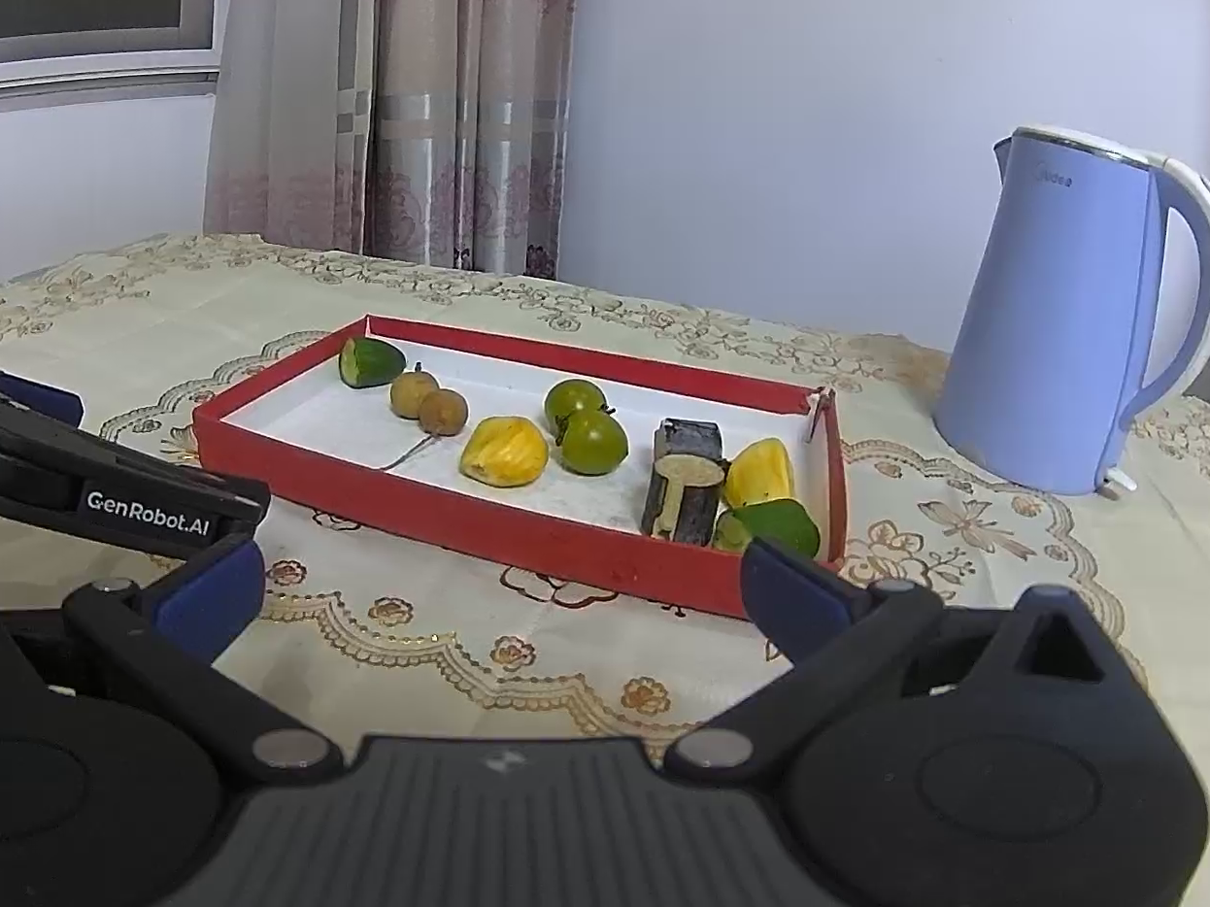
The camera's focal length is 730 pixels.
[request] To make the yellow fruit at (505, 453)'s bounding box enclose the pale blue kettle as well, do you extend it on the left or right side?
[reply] right
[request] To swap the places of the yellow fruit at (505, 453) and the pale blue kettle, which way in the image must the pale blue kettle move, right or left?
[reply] left
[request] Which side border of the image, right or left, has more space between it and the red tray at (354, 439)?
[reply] right
